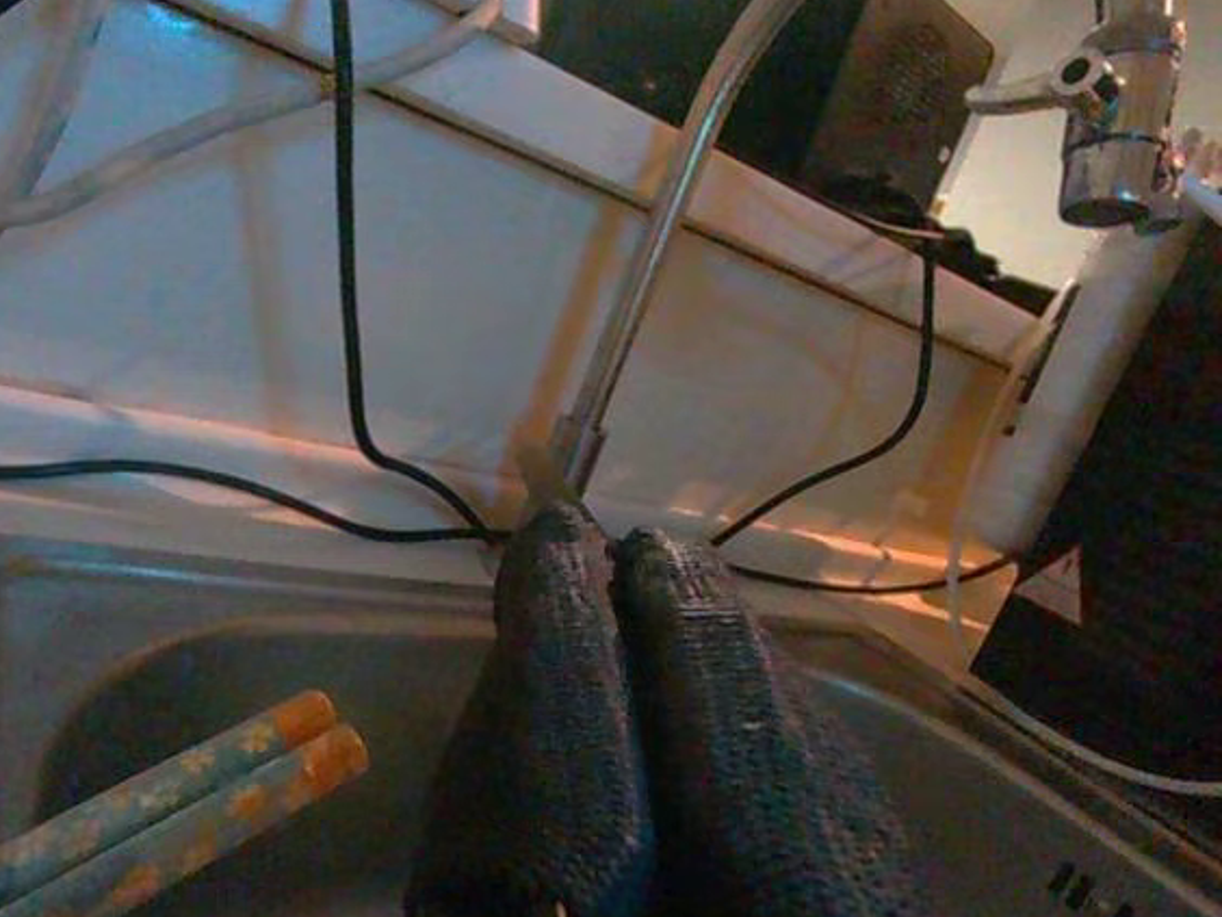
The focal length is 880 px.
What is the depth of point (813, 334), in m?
0.56
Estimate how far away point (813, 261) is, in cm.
50.3
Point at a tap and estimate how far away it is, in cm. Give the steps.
Location: (1114, 85)
Endpoints: (971, 110), (1171, 110)
Span in the image = 1171 - 971 = 200 px
Physical span ≈ 6.0 cm
Distance = focal length × physical span / span in the image = 880 × 6.0 / 200 = 26.4 cm
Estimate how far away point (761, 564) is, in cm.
63.1
